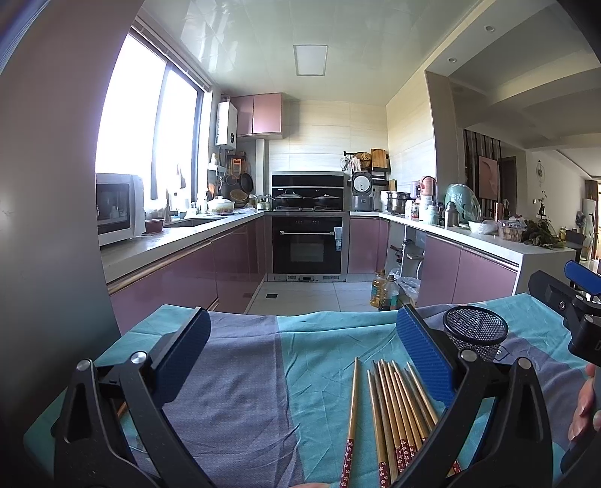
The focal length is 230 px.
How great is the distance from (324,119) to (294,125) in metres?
0.40

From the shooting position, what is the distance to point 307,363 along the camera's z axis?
0.945 feet

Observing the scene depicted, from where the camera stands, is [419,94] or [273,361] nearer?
[273,361]

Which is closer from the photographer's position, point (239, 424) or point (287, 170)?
point (239, 424)

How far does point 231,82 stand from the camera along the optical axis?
6.574ft

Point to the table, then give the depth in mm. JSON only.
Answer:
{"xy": [240, 375], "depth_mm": 254}

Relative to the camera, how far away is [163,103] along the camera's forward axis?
136.4 centimetres

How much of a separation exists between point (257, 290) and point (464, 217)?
1.99 meters

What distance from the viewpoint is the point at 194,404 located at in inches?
7.66

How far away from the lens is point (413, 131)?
6.433ft

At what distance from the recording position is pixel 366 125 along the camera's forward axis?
8.864ft

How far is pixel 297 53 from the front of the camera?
1.54 metres

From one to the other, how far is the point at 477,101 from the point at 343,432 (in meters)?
3.34

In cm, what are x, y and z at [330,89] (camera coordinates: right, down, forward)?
(33.0, -182.6, 229.5)

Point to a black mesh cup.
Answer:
(474, 332)

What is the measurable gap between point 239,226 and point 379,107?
2.50 m

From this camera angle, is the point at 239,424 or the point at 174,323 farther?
the point at 174,323

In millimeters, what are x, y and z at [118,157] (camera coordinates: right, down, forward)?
(-1132, -526, 1018)

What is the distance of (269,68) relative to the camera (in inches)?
71.10
